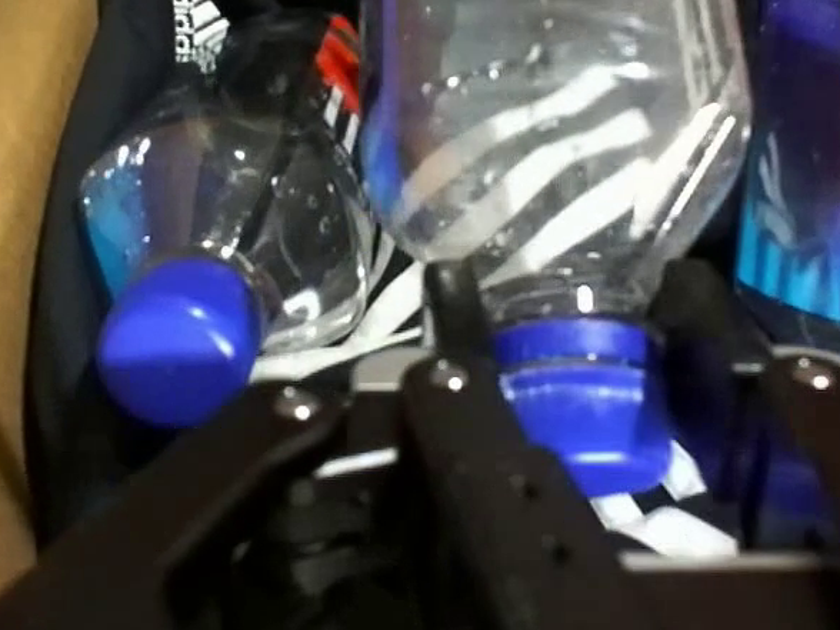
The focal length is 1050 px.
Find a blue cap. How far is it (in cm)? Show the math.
Location: (182, 329)
Endpoints: (113, 396), (247, 287)
Size in the image = √((247 − 113)² + (396 − 287)²) = 173 px
Physical size ≈ 3.4 cm
Distance from the camera = focal length × physical size ÷ size in the image = 1050 × 3.4 ÷ 173 = 20.6 cm
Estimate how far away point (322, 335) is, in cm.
24.4
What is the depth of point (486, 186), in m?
0.163
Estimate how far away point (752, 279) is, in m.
0.272
